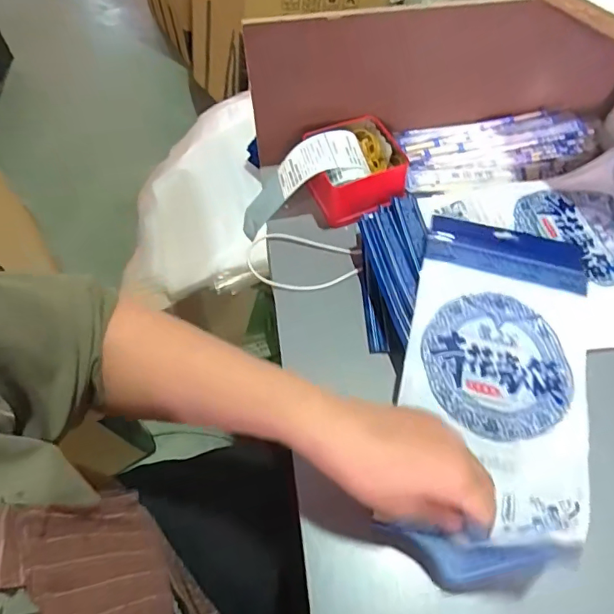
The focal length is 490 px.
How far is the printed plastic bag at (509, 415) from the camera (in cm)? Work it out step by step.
Edges: (495, 228), (476, 594)
Actual span ≈ 30.8 cm
Span in the image = √((495 - 476)² + (594 - 228)²) = 366 px
Depth = focal length · actual span / span in the image = 490 · 30.8 / 366 = 41.2 cm
